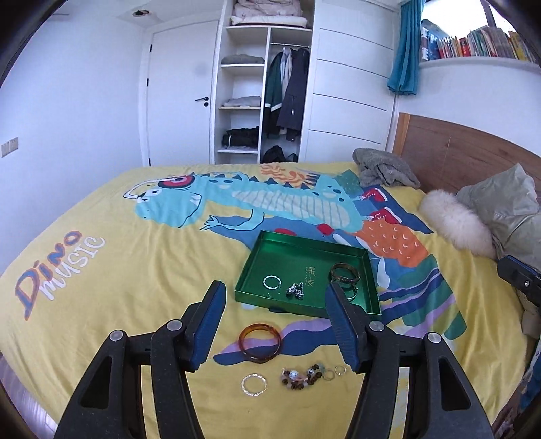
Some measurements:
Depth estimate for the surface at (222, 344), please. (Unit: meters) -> 0.320 m
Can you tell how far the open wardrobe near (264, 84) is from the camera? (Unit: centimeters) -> 133.4 cm
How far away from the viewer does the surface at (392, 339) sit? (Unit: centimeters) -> 6.4 cm
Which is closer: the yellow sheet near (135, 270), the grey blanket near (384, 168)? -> the yellow sheet
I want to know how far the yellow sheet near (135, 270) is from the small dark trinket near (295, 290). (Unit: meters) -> 0.387 m
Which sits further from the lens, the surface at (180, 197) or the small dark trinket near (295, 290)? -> the surface at (180, 197)
